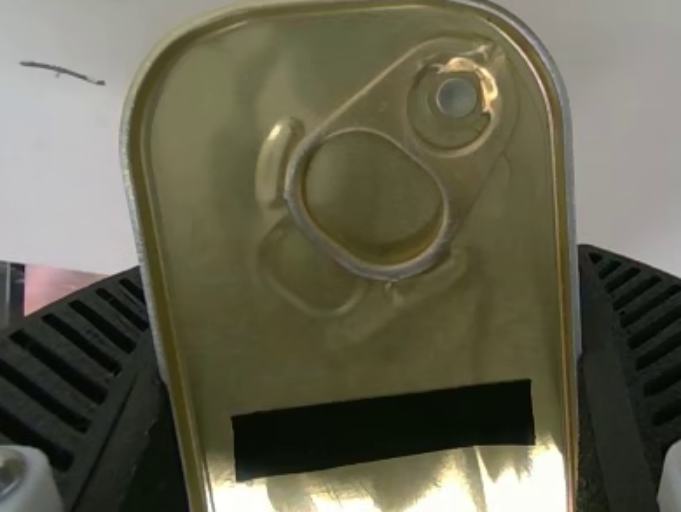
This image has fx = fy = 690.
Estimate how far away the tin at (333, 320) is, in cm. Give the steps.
True size: about 5.3 cm
Edge pixels: (154, 329), (576, 309)
Size in the image = sqrt((576 - 154)^2 + (329 - 309)^2) = 422 px
Distance = focal length * true size / size in the image = 690 * 5.3 / 422 = 8.7 cm
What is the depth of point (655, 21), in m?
0.19
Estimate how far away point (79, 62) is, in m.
0.19
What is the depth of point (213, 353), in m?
0.09
